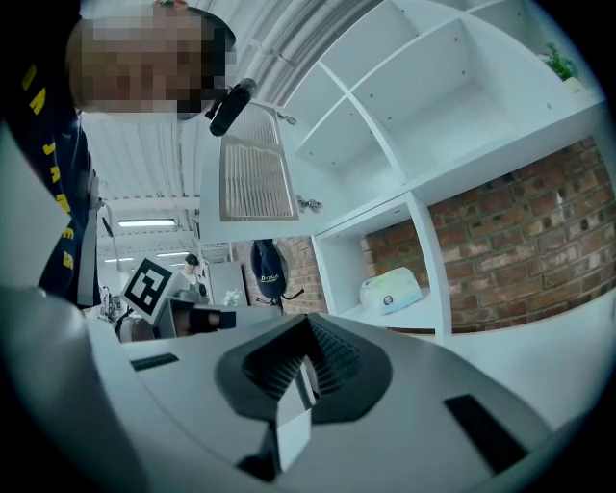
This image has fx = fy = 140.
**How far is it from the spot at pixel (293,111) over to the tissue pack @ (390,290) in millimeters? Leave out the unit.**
836

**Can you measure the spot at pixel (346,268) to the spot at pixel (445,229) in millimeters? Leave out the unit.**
373

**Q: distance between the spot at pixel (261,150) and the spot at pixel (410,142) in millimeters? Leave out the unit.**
500

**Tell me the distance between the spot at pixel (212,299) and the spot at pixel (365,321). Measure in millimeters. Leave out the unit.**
2308

